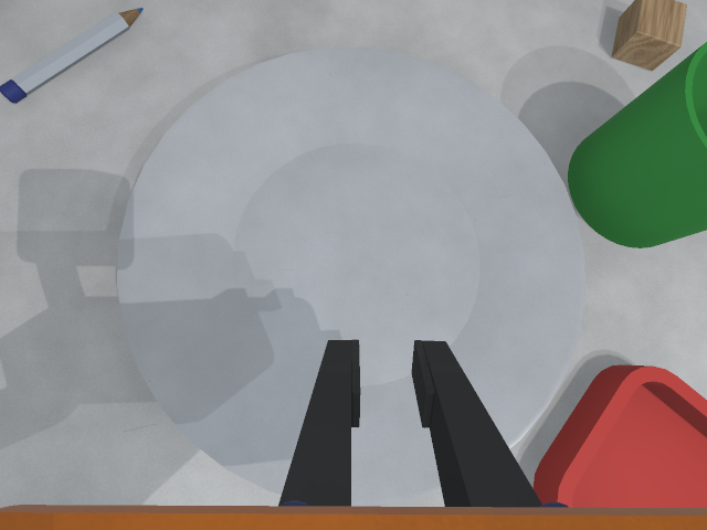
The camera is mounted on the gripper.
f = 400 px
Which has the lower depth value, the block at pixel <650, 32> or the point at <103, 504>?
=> point at <103, 504>
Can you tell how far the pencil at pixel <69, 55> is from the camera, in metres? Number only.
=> 0.223
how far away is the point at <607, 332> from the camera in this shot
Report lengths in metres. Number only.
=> 0.224
